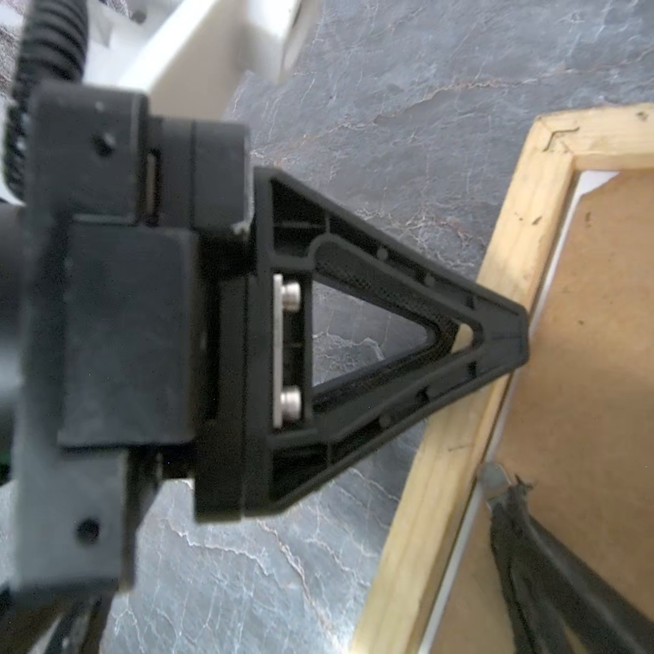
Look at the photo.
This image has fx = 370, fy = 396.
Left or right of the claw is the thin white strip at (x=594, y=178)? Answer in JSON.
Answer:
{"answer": "right"}
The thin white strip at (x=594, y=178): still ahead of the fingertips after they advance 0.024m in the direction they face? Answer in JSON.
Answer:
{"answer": true}
